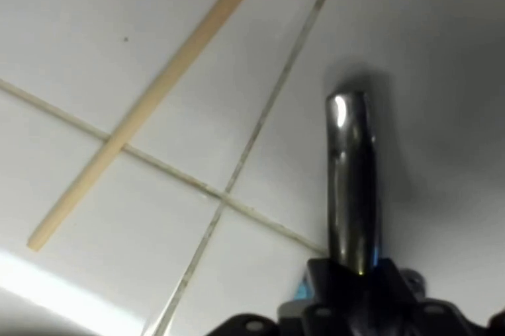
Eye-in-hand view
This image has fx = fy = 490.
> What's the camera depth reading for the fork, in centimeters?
~15.8 cm
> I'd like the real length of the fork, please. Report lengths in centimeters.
~6.0 cm
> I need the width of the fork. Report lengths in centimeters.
~1.6 cm
